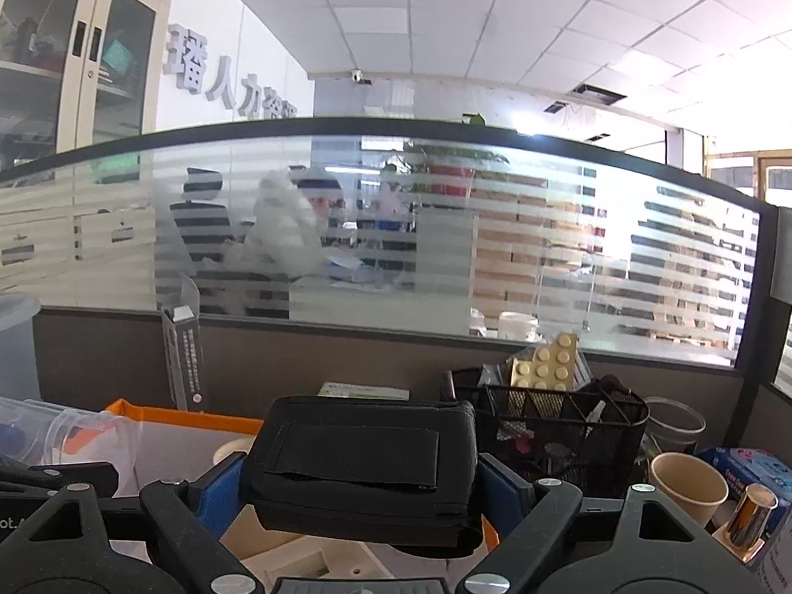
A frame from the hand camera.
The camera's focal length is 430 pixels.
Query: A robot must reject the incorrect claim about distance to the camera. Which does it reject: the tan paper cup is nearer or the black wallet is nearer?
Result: The tan paper cup is nearer.
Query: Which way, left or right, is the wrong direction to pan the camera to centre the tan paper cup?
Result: Left.
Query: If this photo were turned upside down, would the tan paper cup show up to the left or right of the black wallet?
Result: Left.
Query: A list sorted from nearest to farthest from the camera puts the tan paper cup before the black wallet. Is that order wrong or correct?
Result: Wrong.
